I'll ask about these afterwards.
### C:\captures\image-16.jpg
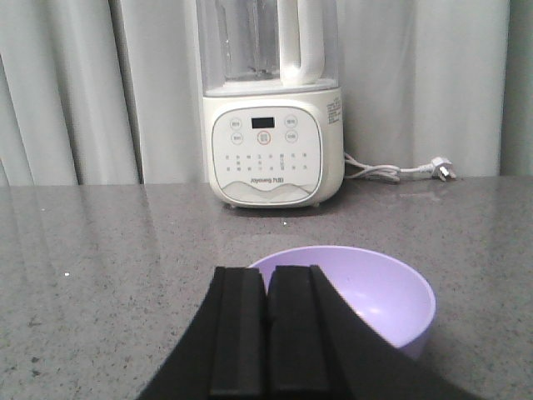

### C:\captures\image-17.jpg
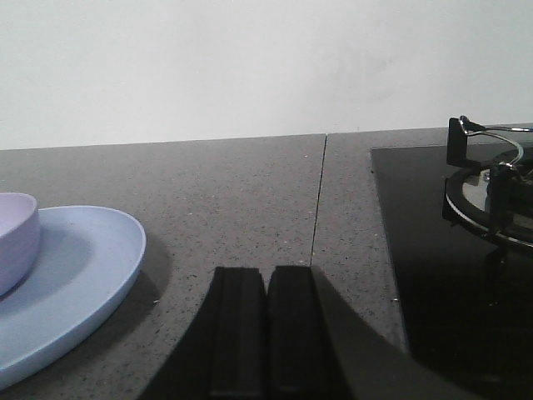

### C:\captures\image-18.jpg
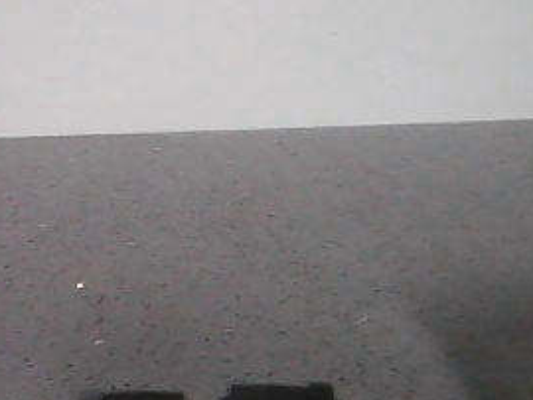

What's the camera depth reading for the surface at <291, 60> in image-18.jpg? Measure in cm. 64.3cm
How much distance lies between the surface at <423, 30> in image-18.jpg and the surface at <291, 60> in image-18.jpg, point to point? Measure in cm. 8.9cm
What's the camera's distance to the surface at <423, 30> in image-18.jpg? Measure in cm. 65.0cm
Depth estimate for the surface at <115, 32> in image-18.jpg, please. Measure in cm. 61.6cm
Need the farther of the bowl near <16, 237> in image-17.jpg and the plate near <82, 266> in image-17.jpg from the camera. The plate
